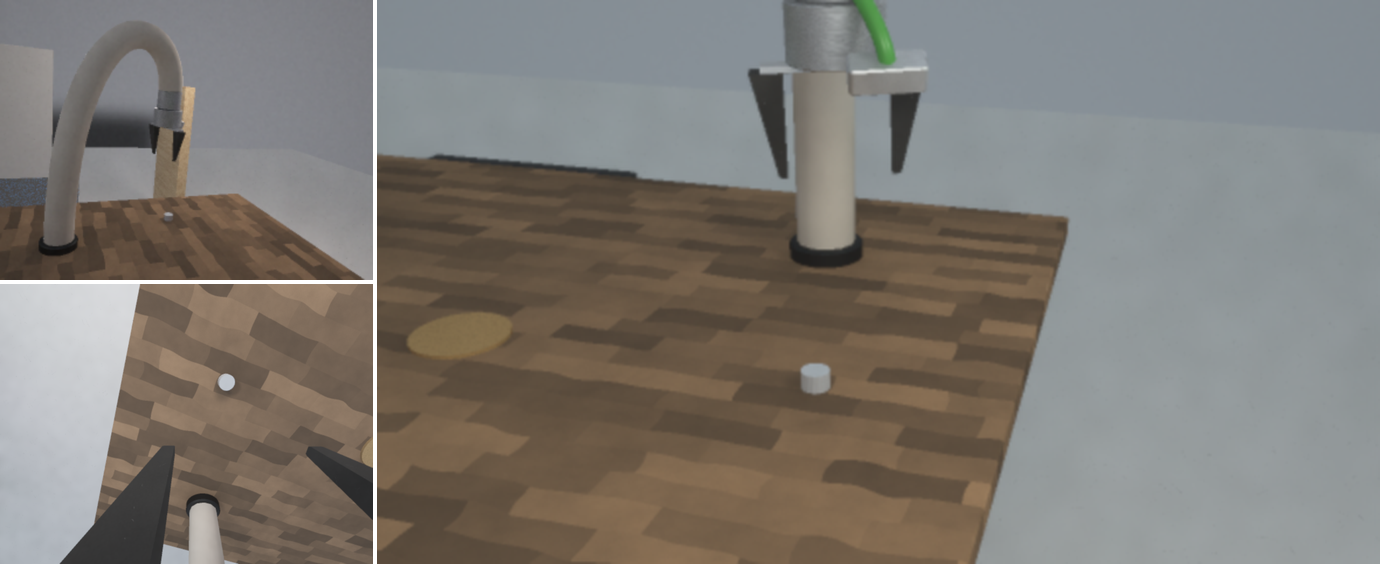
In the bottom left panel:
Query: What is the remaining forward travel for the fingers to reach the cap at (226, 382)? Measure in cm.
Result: Counting only the direction the gripper points, the cap at (226, 382) is ahead of the jaw tips by 18 cm.
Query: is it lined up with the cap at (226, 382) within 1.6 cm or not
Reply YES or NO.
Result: NO
